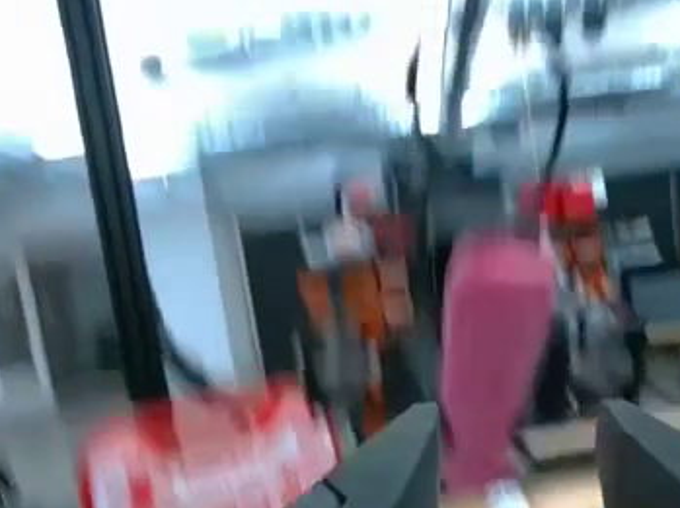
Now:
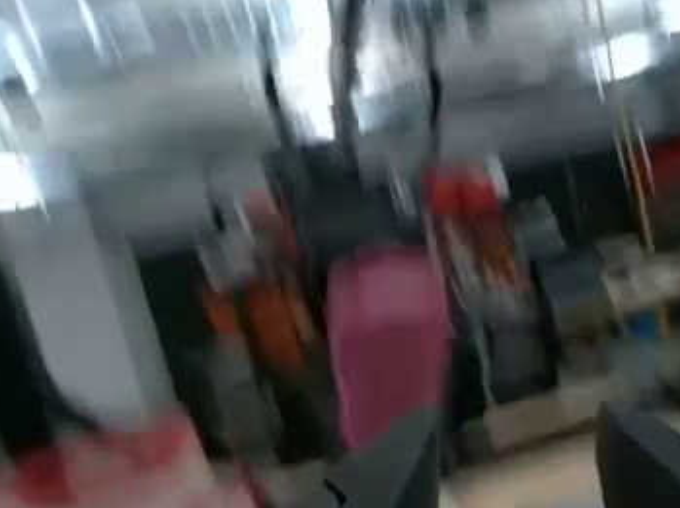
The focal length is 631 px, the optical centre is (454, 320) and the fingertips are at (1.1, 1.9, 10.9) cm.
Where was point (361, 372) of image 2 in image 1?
[468, 354]
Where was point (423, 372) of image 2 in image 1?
[522, 364]
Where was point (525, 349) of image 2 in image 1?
[610, 360]
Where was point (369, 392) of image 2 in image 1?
[465, 373]
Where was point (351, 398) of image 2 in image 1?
[450, 377]
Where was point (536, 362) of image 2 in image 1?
[621, 376]
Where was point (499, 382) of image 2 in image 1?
[583, 390]
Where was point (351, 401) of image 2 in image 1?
[449, 381]
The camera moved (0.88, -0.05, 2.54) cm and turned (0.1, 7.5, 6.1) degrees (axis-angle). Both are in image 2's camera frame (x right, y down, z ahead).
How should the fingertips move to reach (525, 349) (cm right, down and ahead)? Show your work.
Same point in image 1: (610, 360)
Lens distortion: small, but the point shifts too little to triangulate reliably
Depth by eye ≈ 31.3 cm
Right of the camera = (x − centre x) × depth / focal length = (525 − 454) × 31.3 / 631 = 3.5 cm
Down from the camera = (y − centre y) × depth / focal length = (349 − 320) × 31.3 / 631 = 1.4 cm
From the fingertips = (right, down, depth) − fingertips = (3.5, 1.4, 31.3) − (1.1, 1.9, 10.9) = (2.4, -0.5, 20.4) cm
Is that point where the fingertips would close? no
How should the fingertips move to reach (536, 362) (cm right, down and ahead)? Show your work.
Same point in image 1: (621, 376)
Lens distortion: small
Without the rotation = (621, 376) rotated by (-0.1, -7.5, -6.1) degrees = (540, 362)
Shift in x = 540 − 536 = 4 px, too small to triangulate
Depth by eye ≈ 31.8 cm
Right of the camera = (x − centre x) × depth / focal length = (536 − 454) × 31.8 / 631 = 4.1 cm
Down from the camera = (y − centre y) × depth / focal length = (362 − 320) × 31.8 / 631 = 2.1 cm
From the fingertips = (right, down, depth) − fingertips = (4.1, 2.1, 31.8) − (1.1, 1.9, 10.9) = (3.0, 0.2, 20.9) cm
Is that point where the fingertips would close? no
